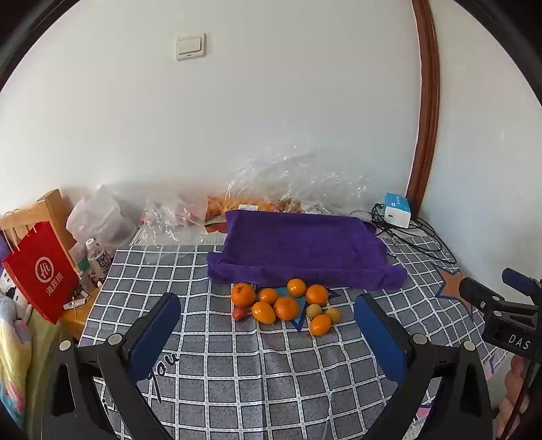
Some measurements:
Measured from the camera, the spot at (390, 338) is 3 in away.
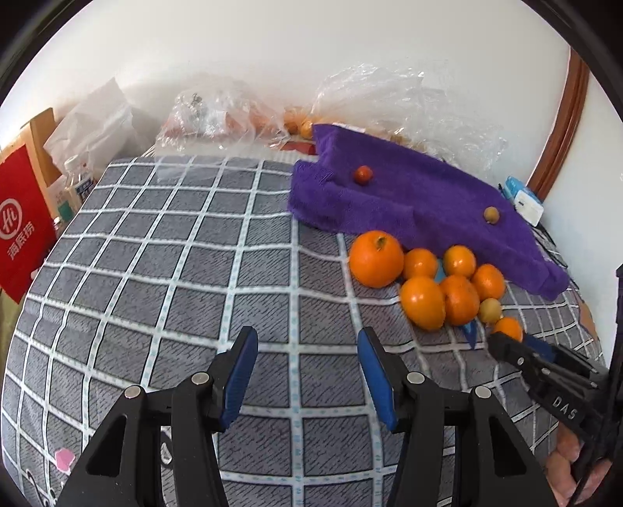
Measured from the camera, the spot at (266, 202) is 9 in away.
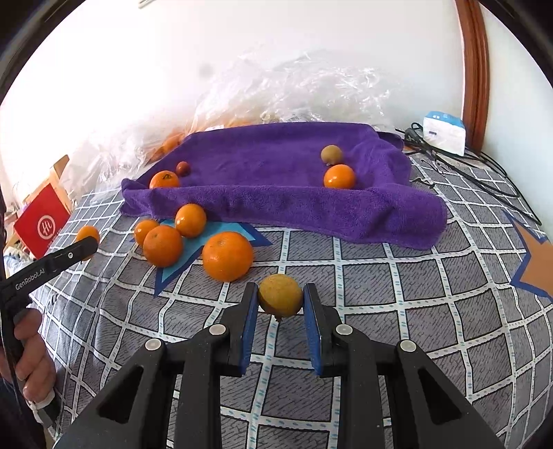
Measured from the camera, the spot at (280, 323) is 5 in away.
